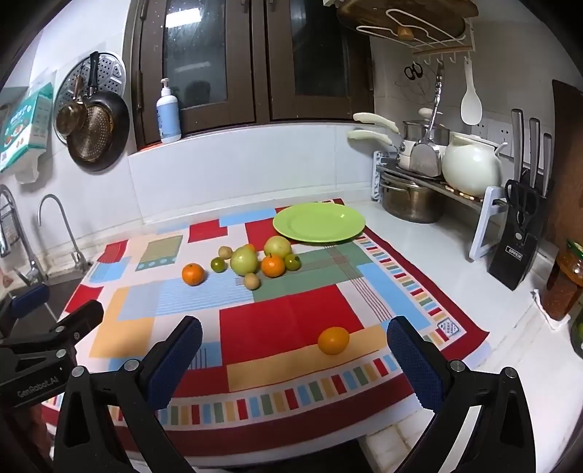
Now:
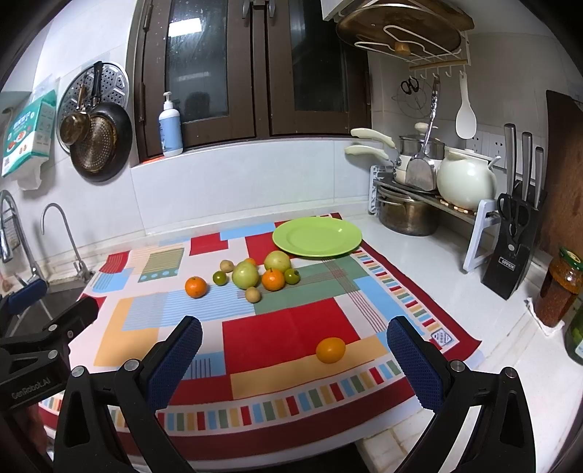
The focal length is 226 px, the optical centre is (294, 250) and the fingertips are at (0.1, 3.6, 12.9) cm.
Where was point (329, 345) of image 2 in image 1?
[331, 335]
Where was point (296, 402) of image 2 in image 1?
[295, 395]
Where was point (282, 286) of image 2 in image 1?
[283, 272]
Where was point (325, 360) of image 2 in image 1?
[327, 350]
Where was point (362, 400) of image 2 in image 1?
[365, 394]
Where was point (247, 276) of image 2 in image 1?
[246, 262]
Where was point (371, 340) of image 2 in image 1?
[375, 329]
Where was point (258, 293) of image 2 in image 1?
[257, 279]
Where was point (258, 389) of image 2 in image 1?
[255, 381]
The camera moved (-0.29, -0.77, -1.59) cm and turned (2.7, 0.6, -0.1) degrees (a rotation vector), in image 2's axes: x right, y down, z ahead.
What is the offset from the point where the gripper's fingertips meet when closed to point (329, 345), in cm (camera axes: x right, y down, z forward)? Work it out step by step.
In image 1: (331, 335)
Lens distortion: small
Without the rotation = (331, 335) rotated by (-2.7, -0.6, 0.1) degrees = (329, 347)
Disparity in y = 347 − 345 = 2 px, too small to triangulate
Depth ≈ 25.6 cm
Right of the camera ≈ 4.2 cm
Down from the camera ≈ 11.6 cm
From the fingertips = (right, down, depth) − fingertips = (4.2, 11.6, 25.6) − (0.1, 3.6, 12.9) = (4.1, 8.0, 12.7) cm
Between the fingers? no
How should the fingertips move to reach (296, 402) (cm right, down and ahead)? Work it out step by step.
In image 1: (295, 395)
Lens distortion: too large to triangulate
Depth ≈ 21.2 cm
Right of the camera ≈ 0.1 cm
Down from the camera ≈ 17.2 cm
From the fingertips = (right, down, depth) − fingertips = (0.1, 17.2, 21.2) − (0.1, 3.6, 12.9) = (0.0, 13.6, 8.3) cm
Between the fingers? no
